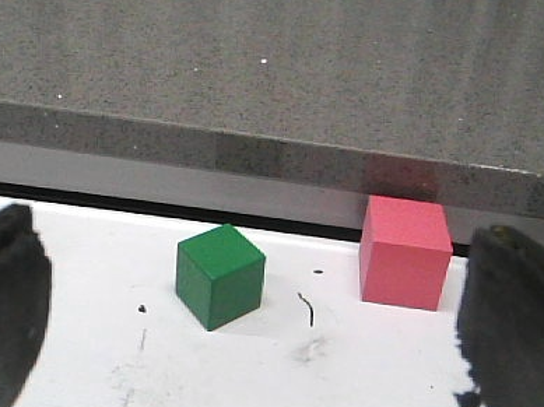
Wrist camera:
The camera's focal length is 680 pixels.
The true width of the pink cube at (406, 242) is 0.071 m.
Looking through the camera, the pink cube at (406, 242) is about 0.516 m away.
